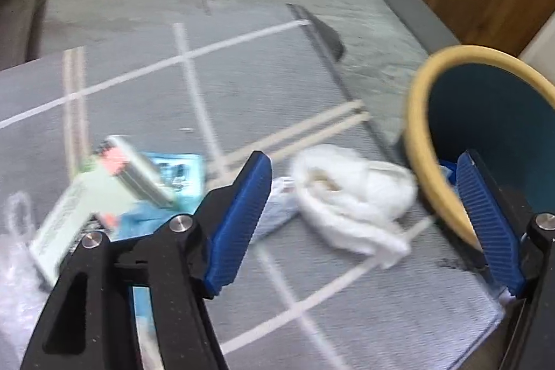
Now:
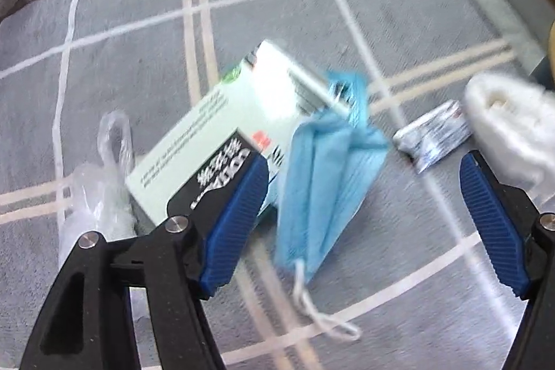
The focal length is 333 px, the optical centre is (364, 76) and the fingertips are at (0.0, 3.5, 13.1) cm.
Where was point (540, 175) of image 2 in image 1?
[370, 248]
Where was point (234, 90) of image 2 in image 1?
[91, 179]
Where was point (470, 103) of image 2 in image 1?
[294, 181]
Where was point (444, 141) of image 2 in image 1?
[274, 215]
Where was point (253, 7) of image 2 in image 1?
[118, 92]
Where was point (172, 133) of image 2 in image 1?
[55, 213]
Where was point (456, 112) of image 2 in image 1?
[285, 187]
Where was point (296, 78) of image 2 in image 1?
[132, 168]
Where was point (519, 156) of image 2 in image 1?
[339, 233]
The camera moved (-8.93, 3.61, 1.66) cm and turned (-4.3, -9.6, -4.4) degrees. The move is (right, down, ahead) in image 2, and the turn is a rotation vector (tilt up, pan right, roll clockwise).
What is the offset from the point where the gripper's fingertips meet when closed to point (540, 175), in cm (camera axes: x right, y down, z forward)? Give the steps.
In image 1: (370, 248)
Lens distortion: too large to triangulate
Estimated depth ≈ 19.8 cm
Right of the camera ≈ 12.1 cm
Down from the camera ≈ 6.8 cm
Offset = (right, down, depth) − fingertips = (12.1, 6.8, 19.8) − (0.0, 3.5, 13.1) = (12.1, 3.3, 6.7) cm
Between the fingers? no
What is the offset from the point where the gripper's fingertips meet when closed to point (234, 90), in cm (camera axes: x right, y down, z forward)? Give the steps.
In image 1: (91, 179)
Lens distortion: too large to triangulate
Estimated depth ≈ 18.2 cm
Right of the camera ≈ -7.5 cm
Down from the camera ≈ 0.8 cm
Offset = (right, down, depth) − fingertips = (-7.5, 0.8, 18.2) − (0.0, 3.5, 13.1) = (-7.5, -2.7, 5.1) cm
Between the fingers? no
